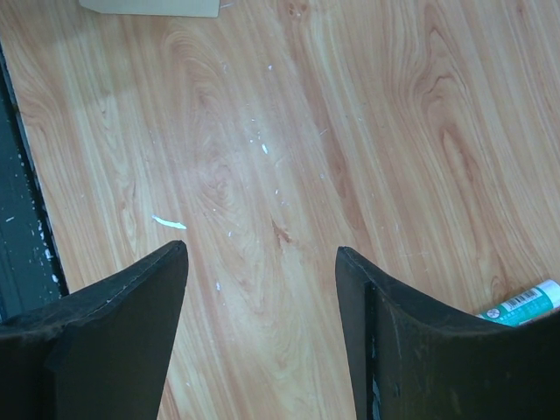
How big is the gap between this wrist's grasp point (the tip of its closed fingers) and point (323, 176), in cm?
17.9

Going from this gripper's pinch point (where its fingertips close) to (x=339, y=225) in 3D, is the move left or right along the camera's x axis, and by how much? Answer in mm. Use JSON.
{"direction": "right", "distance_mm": 57}

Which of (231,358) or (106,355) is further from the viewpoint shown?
(231,358)

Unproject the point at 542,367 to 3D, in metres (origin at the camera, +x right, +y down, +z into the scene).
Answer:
(0.027, 0.016, 0.039)

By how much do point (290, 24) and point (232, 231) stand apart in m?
0.185

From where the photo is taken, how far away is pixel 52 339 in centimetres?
6.2

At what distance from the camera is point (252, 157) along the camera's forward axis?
1.061ft

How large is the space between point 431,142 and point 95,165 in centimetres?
29.4

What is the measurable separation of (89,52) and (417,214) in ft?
1.069

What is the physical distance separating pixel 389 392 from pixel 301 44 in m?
0.301

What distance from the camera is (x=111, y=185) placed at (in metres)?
0.337

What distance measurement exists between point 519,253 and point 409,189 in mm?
99

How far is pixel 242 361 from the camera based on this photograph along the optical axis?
0.323 metres

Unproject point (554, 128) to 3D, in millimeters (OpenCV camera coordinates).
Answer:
(218, -65, 298)

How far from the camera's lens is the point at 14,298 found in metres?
0.345

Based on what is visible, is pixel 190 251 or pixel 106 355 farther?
pixel 190 251

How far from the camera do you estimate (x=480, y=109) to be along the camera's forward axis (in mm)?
304

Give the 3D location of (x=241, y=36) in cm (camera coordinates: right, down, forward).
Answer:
(-3.3, -15.2, 32.5)

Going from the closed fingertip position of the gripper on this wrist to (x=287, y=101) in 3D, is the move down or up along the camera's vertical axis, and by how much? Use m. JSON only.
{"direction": "up", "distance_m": 0.110}

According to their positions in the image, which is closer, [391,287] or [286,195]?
[391,287]

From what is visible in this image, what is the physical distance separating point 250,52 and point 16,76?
226 millimetres

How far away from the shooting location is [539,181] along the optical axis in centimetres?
29.9

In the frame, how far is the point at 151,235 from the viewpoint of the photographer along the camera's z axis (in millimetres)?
332

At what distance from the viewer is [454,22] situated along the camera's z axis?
1.006 feet

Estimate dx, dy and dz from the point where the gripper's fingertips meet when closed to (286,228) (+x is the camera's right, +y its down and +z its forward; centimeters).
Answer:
(1.4, -0.1, 17.1)
